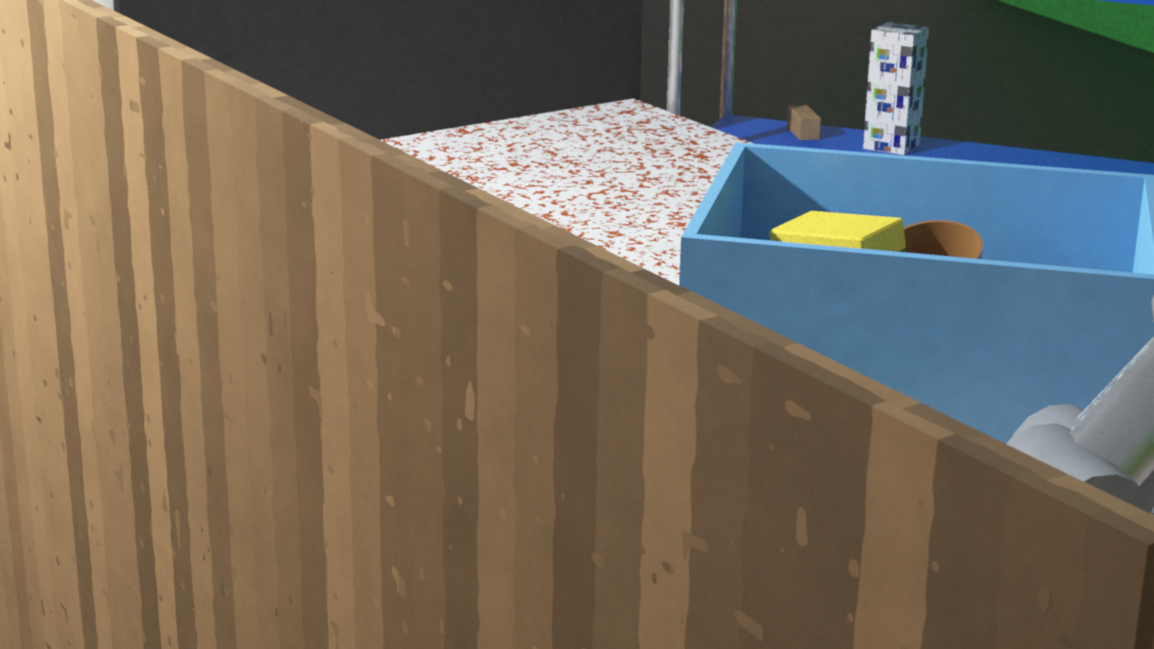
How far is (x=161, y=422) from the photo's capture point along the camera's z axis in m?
1.51

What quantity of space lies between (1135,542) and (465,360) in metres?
0.47

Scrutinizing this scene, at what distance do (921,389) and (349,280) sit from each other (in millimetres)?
625

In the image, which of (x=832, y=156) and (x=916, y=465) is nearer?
(x=916, y=465)

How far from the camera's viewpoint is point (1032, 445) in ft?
4.00

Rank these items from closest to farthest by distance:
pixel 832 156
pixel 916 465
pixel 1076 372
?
pixel 916 465, pixel 1076 372, pixel 832 156

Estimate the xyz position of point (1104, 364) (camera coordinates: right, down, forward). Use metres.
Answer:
(0.433, 0.033, 1.590)

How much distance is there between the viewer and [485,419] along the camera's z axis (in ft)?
3.54

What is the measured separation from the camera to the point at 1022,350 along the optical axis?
1602 mm

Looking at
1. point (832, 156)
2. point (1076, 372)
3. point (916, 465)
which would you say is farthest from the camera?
point (832, 156)

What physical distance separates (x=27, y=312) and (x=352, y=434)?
636mm

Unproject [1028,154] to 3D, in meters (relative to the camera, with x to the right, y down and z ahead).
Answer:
(0.690, -0.260, 2.966)

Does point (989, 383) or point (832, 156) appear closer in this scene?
point (989, 383)

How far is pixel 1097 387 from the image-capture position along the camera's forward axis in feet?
5.24

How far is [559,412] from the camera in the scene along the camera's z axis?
3.316 feet

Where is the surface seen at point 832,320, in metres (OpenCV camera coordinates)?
(0.215, -0.003, 1.630)

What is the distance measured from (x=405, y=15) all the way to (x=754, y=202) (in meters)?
0.90

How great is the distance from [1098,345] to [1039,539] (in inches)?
34.98

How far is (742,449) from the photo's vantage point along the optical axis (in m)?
0.88

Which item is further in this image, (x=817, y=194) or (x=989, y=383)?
(x=817, y=194)

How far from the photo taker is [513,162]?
8.524 ft

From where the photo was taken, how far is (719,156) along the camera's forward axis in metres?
2.64

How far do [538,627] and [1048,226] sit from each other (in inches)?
37.36
